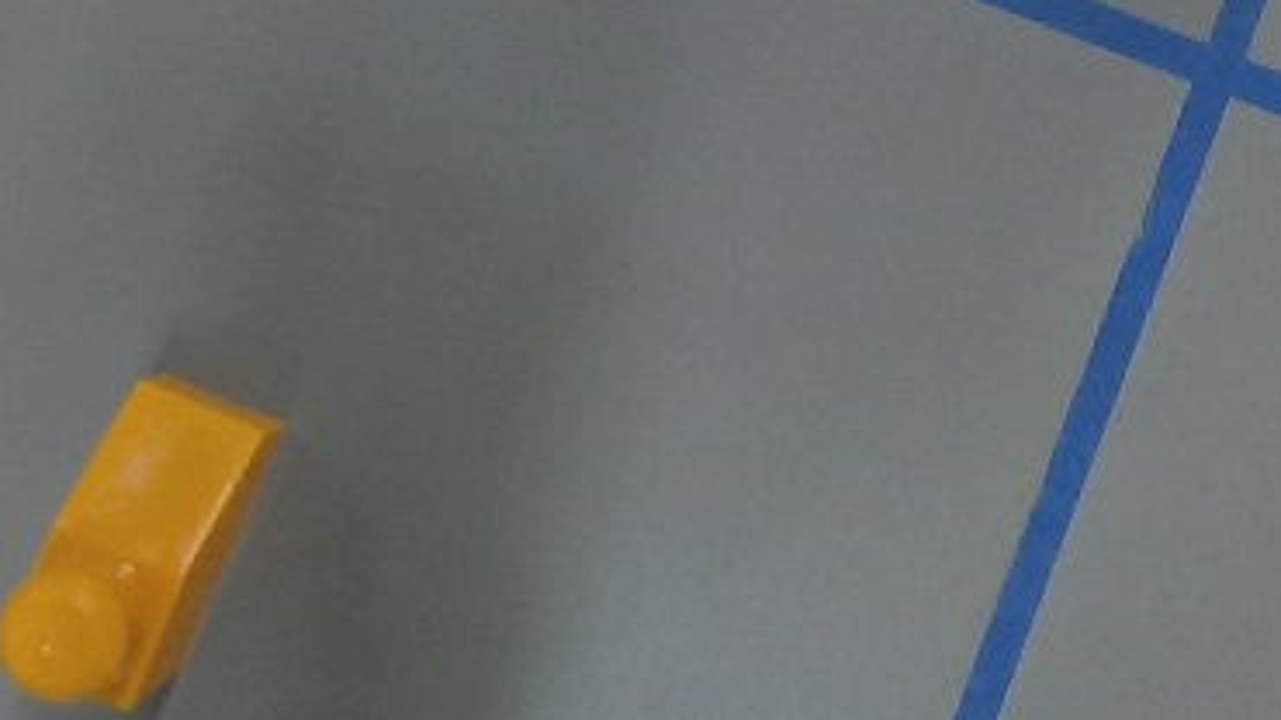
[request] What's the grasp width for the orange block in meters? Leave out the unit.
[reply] 0.037
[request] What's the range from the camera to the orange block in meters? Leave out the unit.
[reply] 0.355
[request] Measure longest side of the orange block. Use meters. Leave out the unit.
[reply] 0.071
